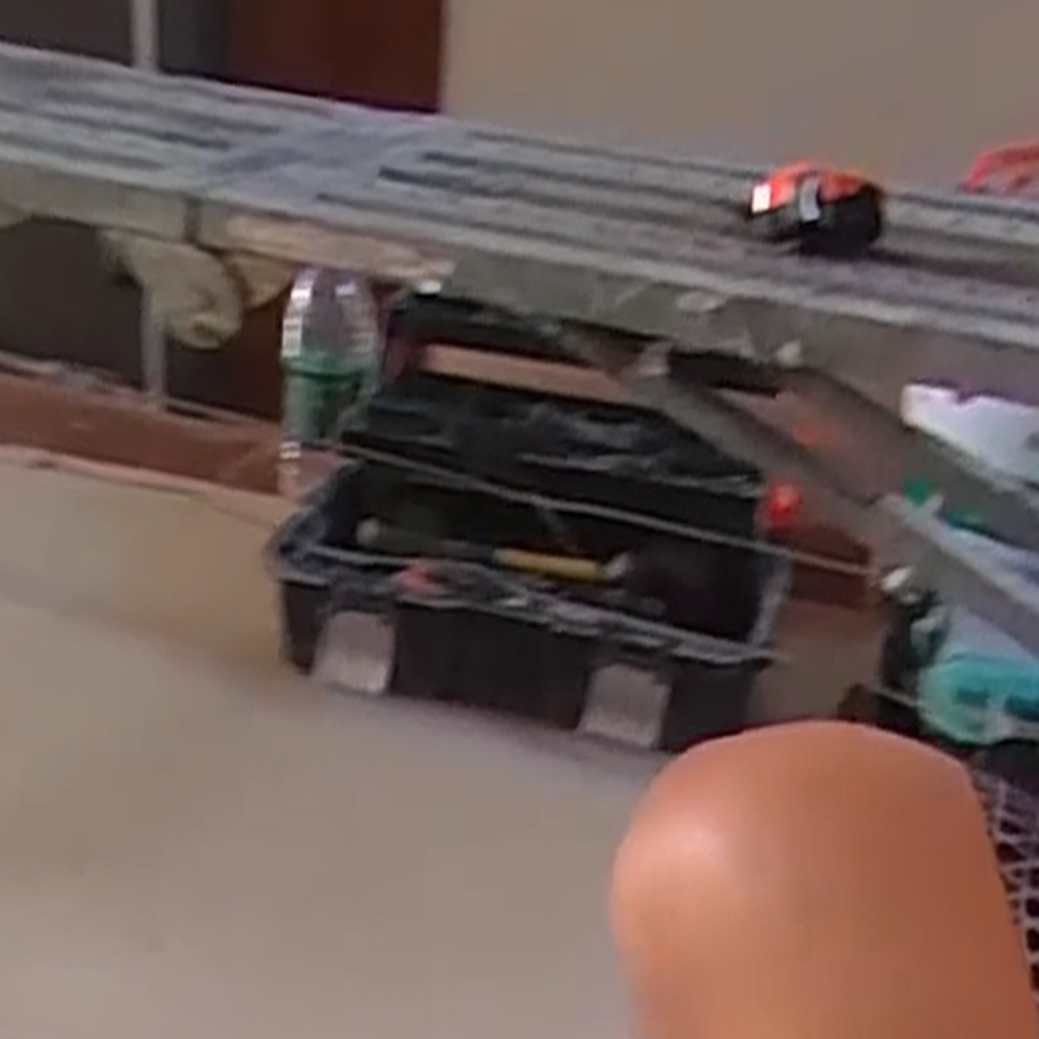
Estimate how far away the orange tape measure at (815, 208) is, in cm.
84.0
